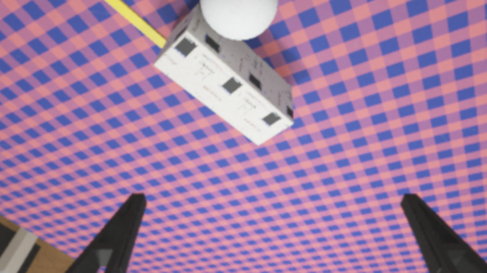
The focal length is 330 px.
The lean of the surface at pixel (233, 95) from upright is 90 deg.
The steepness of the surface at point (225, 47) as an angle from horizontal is 90 deg.
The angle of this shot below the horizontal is 45 deg.
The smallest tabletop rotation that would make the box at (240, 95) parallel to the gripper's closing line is 45 deg.
